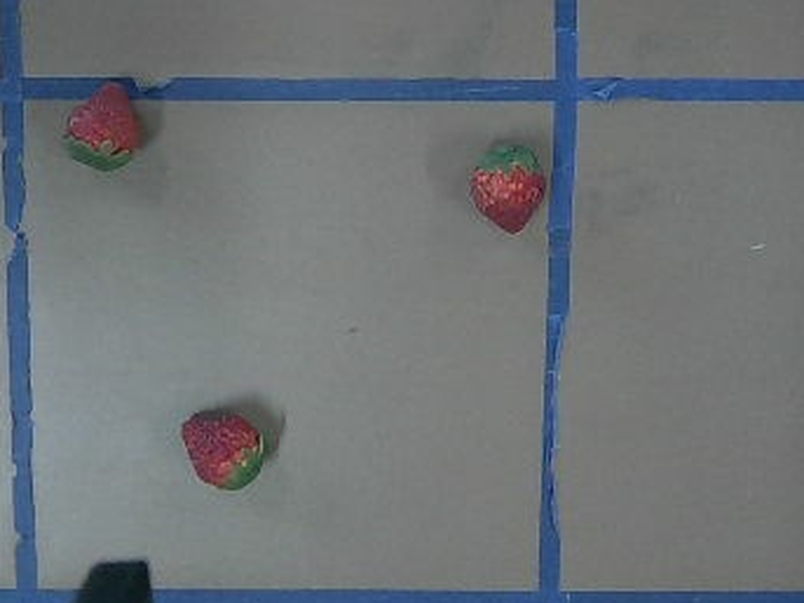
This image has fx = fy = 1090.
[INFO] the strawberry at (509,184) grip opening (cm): 3.0
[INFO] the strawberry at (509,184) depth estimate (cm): 45.1
